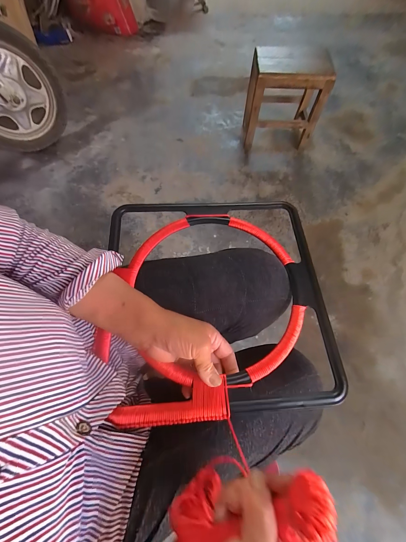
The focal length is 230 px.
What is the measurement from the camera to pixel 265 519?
171 mm

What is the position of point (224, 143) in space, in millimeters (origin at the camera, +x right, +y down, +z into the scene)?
(101, -592, 1061)

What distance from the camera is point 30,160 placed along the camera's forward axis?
3.424 ft

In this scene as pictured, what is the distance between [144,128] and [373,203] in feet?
3.379

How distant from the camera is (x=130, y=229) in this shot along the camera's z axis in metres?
0.884

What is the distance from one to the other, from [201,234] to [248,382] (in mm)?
637

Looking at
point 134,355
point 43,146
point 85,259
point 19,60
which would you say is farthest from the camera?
point 43,146

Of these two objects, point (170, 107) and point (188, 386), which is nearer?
point (188, 386)

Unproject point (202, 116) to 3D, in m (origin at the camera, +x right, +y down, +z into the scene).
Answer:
(-0.001, -0.753, 1.110)

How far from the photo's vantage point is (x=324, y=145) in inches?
41.11

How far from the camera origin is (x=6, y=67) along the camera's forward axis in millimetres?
896

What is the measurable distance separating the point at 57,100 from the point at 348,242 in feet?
4.472

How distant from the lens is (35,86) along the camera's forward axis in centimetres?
95.2

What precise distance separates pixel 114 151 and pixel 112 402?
3.563ft

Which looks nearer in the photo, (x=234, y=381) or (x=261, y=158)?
(x=234, y=381)

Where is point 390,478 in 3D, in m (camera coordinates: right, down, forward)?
(0.466, 0.513, 0.564)

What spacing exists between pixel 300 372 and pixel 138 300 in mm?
261

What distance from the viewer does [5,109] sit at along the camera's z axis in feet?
3.138

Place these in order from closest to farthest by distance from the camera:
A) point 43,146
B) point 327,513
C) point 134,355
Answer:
1. point 327,513
2. point 134,355
3. point 43,146

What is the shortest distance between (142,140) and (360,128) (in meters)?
1.055

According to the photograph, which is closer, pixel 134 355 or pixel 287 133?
pixel 134 355

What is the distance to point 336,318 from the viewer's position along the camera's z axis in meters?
0.722

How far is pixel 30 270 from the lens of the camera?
0.875 feet
